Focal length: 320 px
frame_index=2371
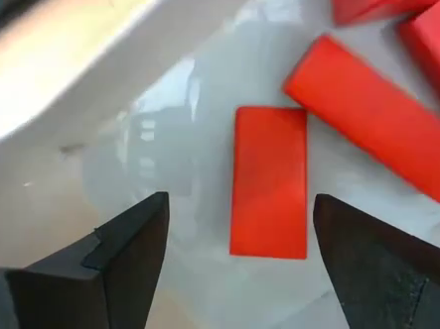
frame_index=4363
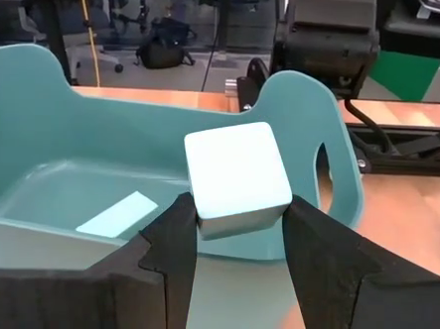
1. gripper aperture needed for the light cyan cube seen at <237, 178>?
About 3.1cm.
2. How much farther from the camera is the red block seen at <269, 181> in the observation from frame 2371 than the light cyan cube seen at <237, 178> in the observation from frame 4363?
3.5cm.
